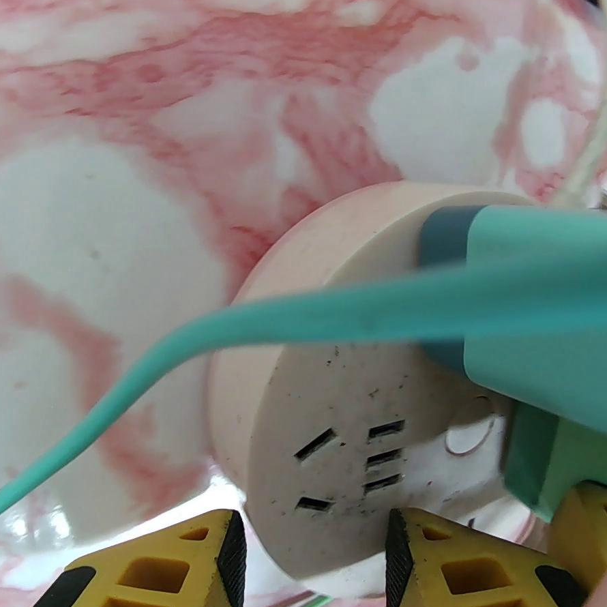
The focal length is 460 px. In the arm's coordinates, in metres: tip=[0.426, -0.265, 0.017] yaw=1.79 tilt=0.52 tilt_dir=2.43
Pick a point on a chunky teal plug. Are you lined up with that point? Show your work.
Chunky teal plug: at (569, 337)
Going straight down, the gripper lands at: (286, 514)
Gap right in the picture: about 0.025 m
Gap up in the picture: about 0.047 m
Picture right, in the arm's axes = (cos(yaw), sin(yaw)) = (cos(1.79), sin(1.79)) = (-0.217, 0.976)
Picture up, in the arm's axes = (-sin(yaw), cos(yaw)) = (-0.976, -0.217)
Move = gap right * picture right + gap up * picture up = 0.025 * (-0.217, 0.976) + 0.047 * (-0.976, -0.217) = (-0.051, 0.014) m
Goal = tip + move = (0.426, -0.265) + (-0.051, 0.014) = (0.375, -0.251) m
Distance to move = sqrt((-0.051)^2 + 0.014^2) = 0.053 m
Lined up (within 0.02 m)? 0.053 >= 0.02, so no
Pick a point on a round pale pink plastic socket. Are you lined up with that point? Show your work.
Round pale pink plastic socket: at (324, 427)
Going straight down, the gripper lands at: (286, 514)
Gap right in the picture: about 0.003 m
Gap up in the picture: about 0.026 m
Picture right, in the arm's axes = (cos(yaw), sin(yaw)) = (cos(1.79), sin(1.79)) = (-0.217, 0.976)
Picture up, in the arm's axes = (-sin(yaw), cos(yaw)) = (-0.976, -0.217)
Move = gap right * picture right + gap up * picture up = 0.003 * (-0.217, 0.976) + 0.026 * (-0.976, -0.217) = (-0.026, -0.003) m
Goal = tip + move = (0.426, -0.265) + (-0.026, -0.003) = (0.400, -0.268) m
Distance to move = sqrt((-0.026)^2 + (-0.003)^2) = 0.026 m
Lined up (within 0.02 m)? 0.026 >= 0.02, so no
